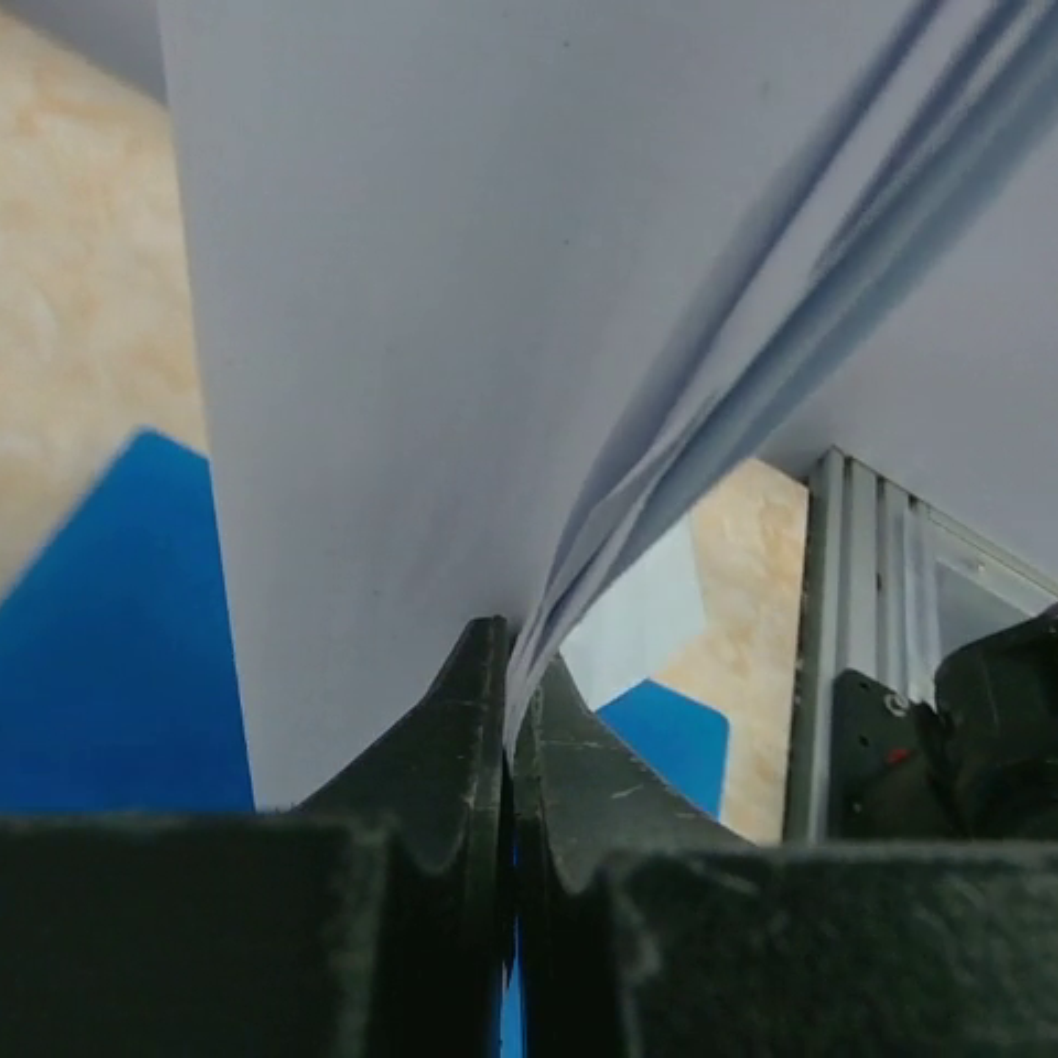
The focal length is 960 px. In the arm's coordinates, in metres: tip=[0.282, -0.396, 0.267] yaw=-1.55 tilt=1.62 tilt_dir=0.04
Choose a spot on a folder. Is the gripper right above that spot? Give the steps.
Folder: at (62, 660)
Going straight down, the gripper lands at: (226, 1051)
Error right in the image ≈ -0.091 m
Error up in the image ≈ 0.128 m
Image right, in the arm's axes = (cos(yaw), sin(yaw)) = (cos(-1.55), sin(-1.55)) = (0.021, -1.000)
Image up, in the arm's axes = (-sin(yaw), cos(yaw)) = (1.000, 0.021)
Move = error right * image right + error up * image up = -0.091 * (0.021, -1.000) + 0.128 * (1.000, 0.021) = (0.126, 0.094) m
Goal = tip + move = (0.282, -0.396) + (0.126, 0.094) = (0.408, -0.302) m
Distance to move = sqrt(0.126^2 + 0.094^2) = 0.157 m
Lined up (within 0.02 m)? 0.157 >= 0.02, so no
